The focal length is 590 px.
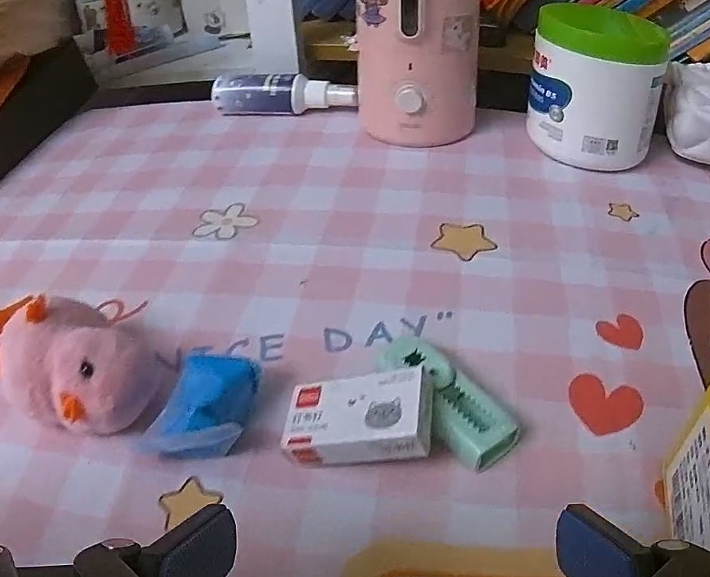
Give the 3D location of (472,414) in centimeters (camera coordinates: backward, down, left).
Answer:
(-22.8, 4.9, -4.6)

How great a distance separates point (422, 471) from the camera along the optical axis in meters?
0.224

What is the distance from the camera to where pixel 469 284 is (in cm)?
30.5

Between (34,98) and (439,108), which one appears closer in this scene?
(439,108)

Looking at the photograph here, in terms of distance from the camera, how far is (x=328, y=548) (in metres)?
0.201

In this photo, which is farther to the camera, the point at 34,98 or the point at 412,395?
the point at 34,98

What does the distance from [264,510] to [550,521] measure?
0.357 feet

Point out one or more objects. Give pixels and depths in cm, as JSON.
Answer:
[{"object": "plush chick", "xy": [83, 376], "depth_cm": 22.2}]

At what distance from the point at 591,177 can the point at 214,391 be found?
0.948ft

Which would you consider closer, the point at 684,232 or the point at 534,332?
the point at 534,332

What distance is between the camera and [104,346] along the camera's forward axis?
9.02 inches

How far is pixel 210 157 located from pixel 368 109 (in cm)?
12.0

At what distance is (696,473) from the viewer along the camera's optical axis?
7.02 inches

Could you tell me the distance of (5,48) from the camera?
42.8 centimetres

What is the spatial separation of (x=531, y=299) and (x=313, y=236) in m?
0.127

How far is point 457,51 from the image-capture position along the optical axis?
37.6 cm

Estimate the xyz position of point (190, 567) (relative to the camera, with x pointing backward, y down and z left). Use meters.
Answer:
(-0.101, 0.051, 0.032)

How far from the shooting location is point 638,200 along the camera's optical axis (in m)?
0.363
